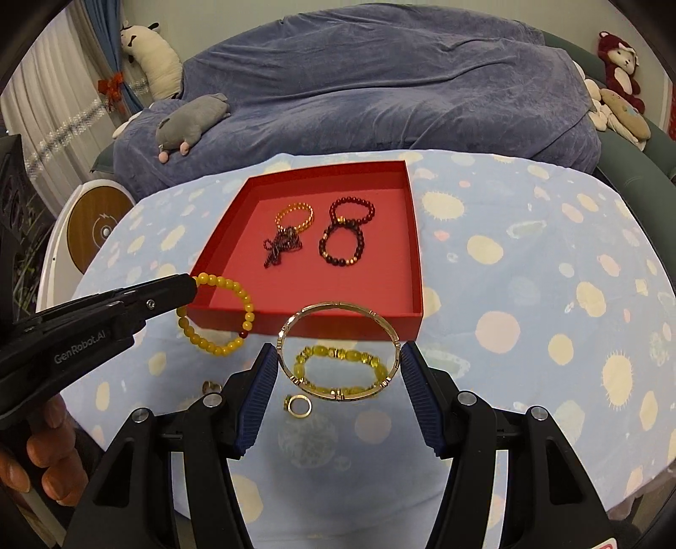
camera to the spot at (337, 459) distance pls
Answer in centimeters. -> Approx. 17.8 cm.
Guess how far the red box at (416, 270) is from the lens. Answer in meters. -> Approx. 0.228 m.
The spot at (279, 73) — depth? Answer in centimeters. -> Approx. 95.7 cm.
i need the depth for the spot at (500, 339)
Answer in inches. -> Approx. 8.3 in.
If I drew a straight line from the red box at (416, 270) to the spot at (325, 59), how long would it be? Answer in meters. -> Approx. 1.230 m.
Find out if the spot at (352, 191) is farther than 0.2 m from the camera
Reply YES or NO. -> YES.
